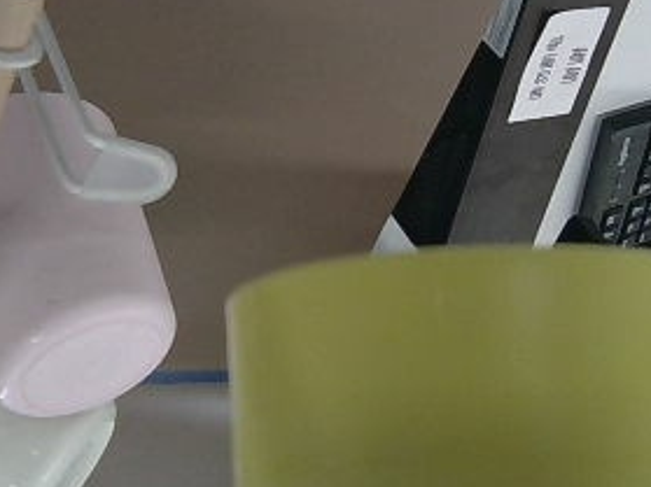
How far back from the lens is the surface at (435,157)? ~0.690 metres
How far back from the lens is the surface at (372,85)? ~0.530 metres
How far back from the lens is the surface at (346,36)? ~0.502 metres
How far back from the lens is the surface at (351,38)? ~0.504 metres
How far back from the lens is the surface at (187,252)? ~0.557 metres
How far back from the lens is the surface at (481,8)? ~0.526 metres
